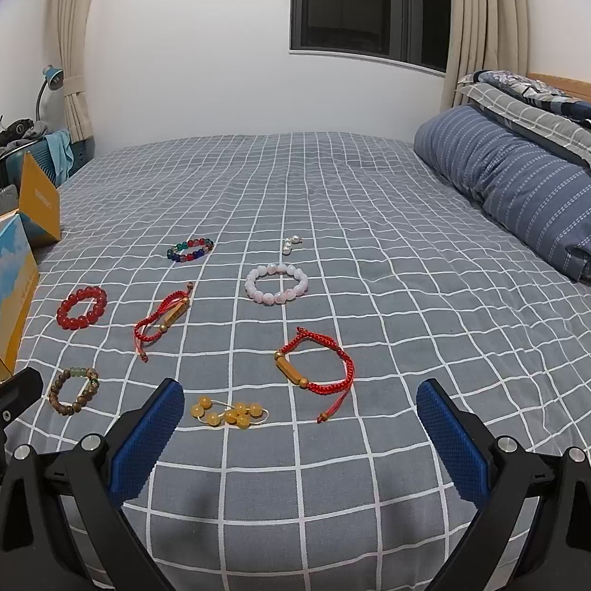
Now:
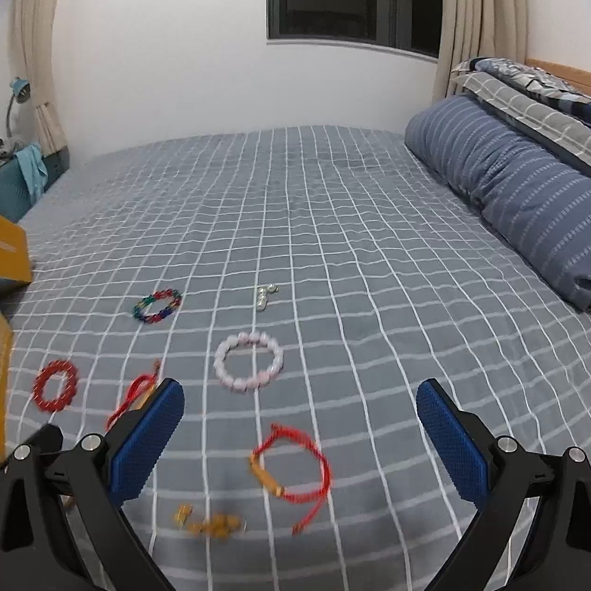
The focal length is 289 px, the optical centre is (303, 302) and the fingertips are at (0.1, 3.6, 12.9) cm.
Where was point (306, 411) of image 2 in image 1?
[329, 318]
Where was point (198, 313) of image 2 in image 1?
[229, 254]
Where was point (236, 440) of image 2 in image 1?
[263, 343]
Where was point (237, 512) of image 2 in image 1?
[260, 404]
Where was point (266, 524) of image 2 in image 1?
[290, 415]
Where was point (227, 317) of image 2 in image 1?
[256, 257]
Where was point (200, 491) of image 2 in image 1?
[223, 388]
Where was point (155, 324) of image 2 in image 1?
[188, 262]
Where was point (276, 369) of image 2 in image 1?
[302, 289]
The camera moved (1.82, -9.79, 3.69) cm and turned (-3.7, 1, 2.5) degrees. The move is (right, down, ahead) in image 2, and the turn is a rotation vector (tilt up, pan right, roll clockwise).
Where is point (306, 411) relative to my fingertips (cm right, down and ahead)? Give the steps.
In image 1: (329, 318)
Lens distortion: small
Without the rotation = (329, 318) rotated by (3.7, -1, -2.5) degrees = (324, 298)
Disparity in y = 298 - 411 = -113 px
Pixels from centre = 298 - 302 = -4 px
Depth = (focal length * move down - pixels from centre * move ahead) / disparity = (289 * (-9.79) - (-4) * 3.69) / (-113) = (-2829.31 - (-14.76)) / (-113) = -2814.55 / (-113) = 24.9 cm
Right of the camera: about 0.3 cm
Down from the camera: about 9.9 cm
From the fingertips = (right, down, depth) - fingertips = (0.3, 9.9, 24.9) - (0.1, 3.6, 12.9) = (0.2, 6.3, 12.0) cm
Between the fingers? no
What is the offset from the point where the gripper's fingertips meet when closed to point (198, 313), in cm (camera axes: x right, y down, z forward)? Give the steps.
In image 1: (229, 254)
Lens distortion: small
Without the rotation = (229, 254) rotated by (3.7, -1, -2.5) degrees = (220, 238)
Disparity in y = 238 - 313 = -75 px
Pixels from centre = 238 - 302 = -64 px
Depth = (focal length * move down - pixels from centre * move ahead) / disparity = (289 * (-9.79) - (-64) * 3.69) / (-75) = (-2829.31 - (-236.16)) / (-75) = -2593.15 / (-75) = 34.6 cm
Right of the camera: about -13.1 cm
Down from the camera: about 1.4 cm
From the fingertips = (right, down, depth) - fingertips = (-13.1, 1.4, 34.6) - (0.1, 3.6, 12.9) = (-13.2, -2.2, 21.7) cm
Between the fingers? no
